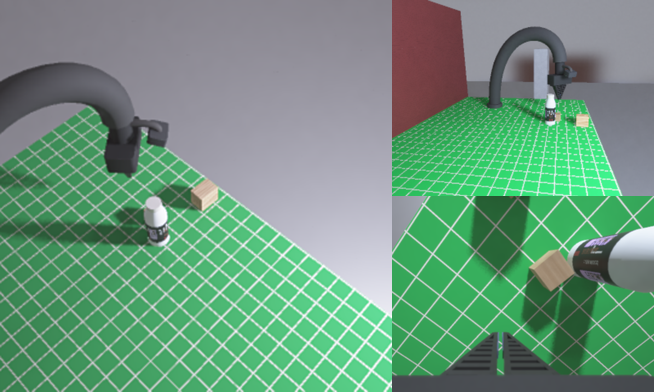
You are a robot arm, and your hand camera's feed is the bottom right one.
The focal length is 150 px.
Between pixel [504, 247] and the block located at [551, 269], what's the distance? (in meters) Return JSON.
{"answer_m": 0.064}
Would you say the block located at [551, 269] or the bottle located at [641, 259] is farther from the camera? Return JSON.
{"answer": "block"}
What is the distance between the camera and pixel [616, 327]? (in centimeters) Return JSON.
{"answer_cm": 23.8}
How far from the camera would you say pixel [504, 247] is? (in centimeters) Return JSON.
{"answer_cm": 18.9}
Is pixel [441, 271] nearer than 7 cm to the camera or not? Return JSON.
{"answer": false}
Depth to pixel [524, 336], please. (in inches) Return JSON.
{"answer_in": 8.7}
